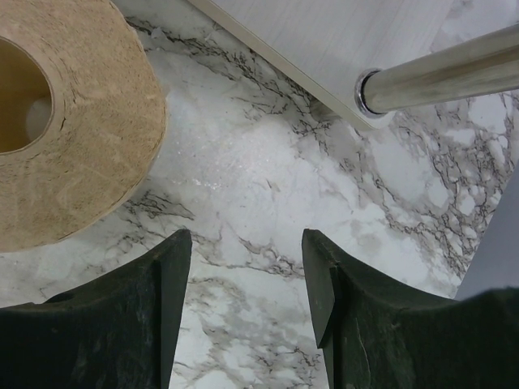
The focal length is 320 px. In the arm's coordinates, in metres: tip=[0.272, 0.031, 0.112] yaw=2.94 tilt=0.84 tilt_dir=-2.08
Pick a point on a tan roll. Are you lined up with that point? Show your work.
Tan roll: pixel (75, 64)
Spot straight below the gripper: (208, 208)
Offset right in the image ≈ -0.066 m
Offset up in the image ≈ 0.068 m
Image right, in the arm's axes = (cos(yaw), sin(yaw)) = (cos(2.94), sin(2.94)) = (-0.980, 0.200)
Image up, in the arm's axes = (-sin(yaw), cos(yaw)) = (-0.200, -0.980)
Move = offset right · image right + offset up · image up = -0.066 · (-0.980, 0.200) + 0.068 · (-0.200, -0.980) = (0.051, -0.080) m
Goal = tip + move = (0.272, 0.031) + (0.051, -0.080) = (0.323, -0.049) m
Distance to move = √(0.051² + (-0.080)²) = 0.095 m
Lined up (within 0.02 m)? 0.095 ≥ 0.02, so no
